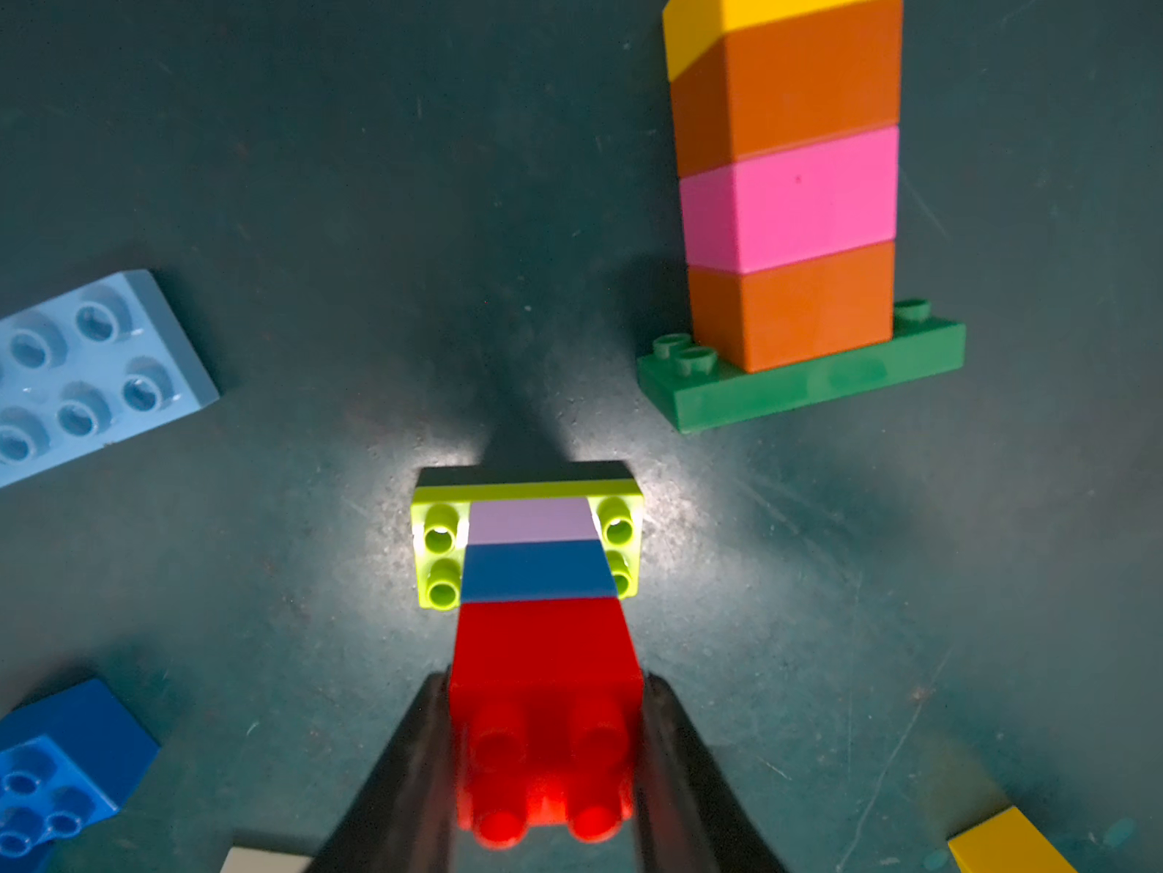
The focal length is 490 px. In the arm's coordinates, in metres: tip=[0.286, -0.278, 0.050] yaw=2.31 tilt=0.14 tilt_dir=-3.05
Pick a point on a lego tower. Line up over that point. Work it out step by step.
Lego tower: at (537, 567)
Spot straight below the gripper: (536, 577)
Offset right in the image: about -0.001 m
Offset up in the image: about 0.024 m
Image right, in the arm's axes = (cos(yaw), sin(yaw)) = (cos(2.31), sin(2.31)) = (-0.674, 0.739)
Image up, in the arm's axes = (-sin(yaw), cos(yaw)) = (-0.739, -0.674)
Move = offset right * image right + offset up * image up = -0.001 * (-0.674, 0.739) + 0.024 * (-0.739, -0.674) = (-0.017, -0.017) m
New position = tip + move = (0.286, -0.278) + (-0.017, -0.017) = (0.269, -0.295) m
Distance to move = sqrt((-0.017)^2 + (-0.017)^2) = 0.024 m
Lined up to begin with (within 0.02 m)? 0.024 >= 0.02, so no
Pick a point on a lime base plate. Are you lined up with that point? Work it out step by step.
Lime base plate: at (439, 533)
Spot straight below the gripper: (536, 577)
Offset right in the image: about -0.023 m
Offset up in the image: about 0.017 m
Image right, in the arm's axes = (cos(yaw), sin(yaw)) = (cos(2.31), sin(2.31)) = (-0.674, 0.739)
Image up, in the arm's axes = (-sin(yaw), cos(yaw)) = (-0.739, -0.674)
Move = offset right * image right + offset up * image up = -0.023 * (-0.674, 0.739) + 0.017 * (-0.739, -0.674) = (0.003, -0.028) m
New position = tip + move = (0.286, -0.278) + (0.003, -0.028) = (0.289, -0.306) m
Distance to move = sqrt(0.003^2 + (-0.028)^2) = 0.028 m
Lined up (within 0.02 m)? 0.028 >= 0.02, so no
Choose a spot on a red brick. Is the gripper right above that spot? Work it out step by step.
Red brick: at (543, 670)
Spot straight below the gripper: (536, 577)
Offset right in the image: about -0.001 m
Offset up in the image: about 0.024 m (as if seen from straight overhead; perspective puts the point's pixel below the landing spot)
Image right, in the arm's axes = (cos(yaw), sin(yaw)) = (cos(2.31), sin(2.31)) = (-0.674, 0.739)
Image up, in the arm's axes = (-sin(yaw), cos(yaw)) = (-0.739, -0.674)
Move = offset right * image right + offset up * image up = -0.001 * (-0.674, 0.739) + 0.024 * (-0.739, -0.674) = (-0.017, -0.017) m
New position = tip + move = (0.286, -0.278) + (-0.017, -0.017) = (0.269, -0.295) m
Distance to move = sqrt((-0.017)^2 + (-0.017)^2) = 0.024 m
Lined up (within 0.02 m)? 0.024 >= 0.02, so no
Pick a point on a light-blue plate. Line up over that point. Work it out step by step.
Light-blue plate: at (34, 381)
Spot straight below the gripper: (536, 577)
Offset right in the image: about -0.100 m
Offset up in the image: about 0.056 m
Image right, in the arm's axes = (cos(yaw), sin(yaw)) = (cos(2.31), sin(2.31)) = (-0.674, 0.739)
Image up, in the arm's axes = (-sin(yaw), cos(yaw)) = (-0.739, -0.674)
Move = offset right * image right + offset up * image up = -0.100 * (-0.674, 0.739) + 0.056 * (-0.739, -0.674) = (0.026, -0.112) m
New position = tip + move = (0.286, -0.278) + (0.026, -0.112) = (0.312, -0.390) m
Distance to move = sqrt(0.026^2 + (-0.112)^2) = 0.115 m
Lined up to begin with (within 0.02 m)? 0.115 >= 0.02, so no
